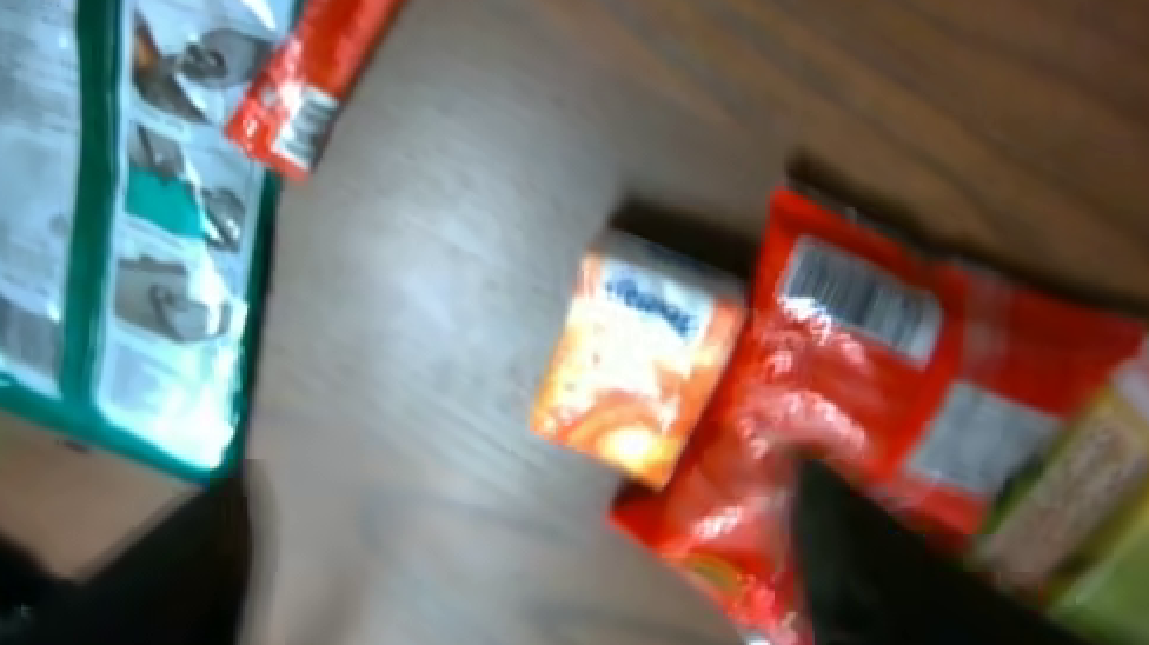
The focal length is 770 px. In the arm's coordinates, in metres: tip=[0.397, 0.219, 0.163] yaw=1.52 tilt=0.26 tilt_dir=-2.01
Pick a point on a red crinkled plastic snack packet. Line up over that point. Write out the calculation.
Red crinkled plastic snack packet: at (917, 368)
Where the gripper would land: (633, 183)
Offset right in the picture: about 0.085 m
Offset up in the picture: about -0.041 m
Picture right, in the arm's axes = (cos(yaw), sin(yaw)) = (cos(1.52), sin(1.52)) = (0.051, 0.999)
Picture up, in the arm's axes = (-sin(yaw), cos(yaw)) = (-0.999, 0.051)
Move = offset right * picture right + offset up * picture up = 0.085 * (0.051, 0.999) + (-0.041) * (-0.999, 0.051) = (0.045, 0.083) m
New position = tip + move = (0.397, 0.219) + (0.045, 0.083) = (0.442, 0.302) m
Distance to move = sqrt(0.045^2 + 0.083^2) = 0.094 m
Already lined up (within 0.02 m)? 0.094 >= 0.02, so no
